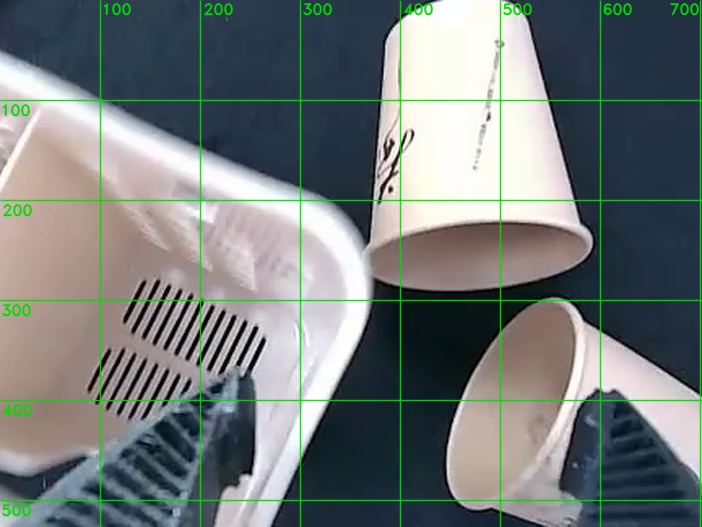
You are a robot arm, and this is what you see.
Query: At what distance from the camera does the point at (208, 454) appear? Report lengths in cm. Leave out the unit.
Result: 11.0
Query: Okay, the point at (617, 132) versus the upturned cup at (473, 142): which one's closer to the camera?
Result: upturned cup at (473, 142)
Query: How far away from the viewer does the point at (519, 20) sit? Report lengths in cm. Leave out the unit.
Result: 25.5
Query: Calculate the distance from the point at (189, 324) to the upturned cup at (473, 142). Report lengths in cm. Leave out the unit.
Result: 12.5
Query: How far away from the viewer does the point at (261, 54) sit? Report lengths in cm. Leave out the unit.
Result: 29.6
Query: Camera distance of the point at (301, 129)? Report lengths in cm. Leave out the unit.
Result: 29.3
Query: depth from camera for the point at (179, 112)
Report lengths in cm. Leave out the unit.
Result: 28.9
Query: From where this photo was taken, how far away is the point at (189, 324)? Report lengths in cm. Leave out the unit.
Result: 27.6
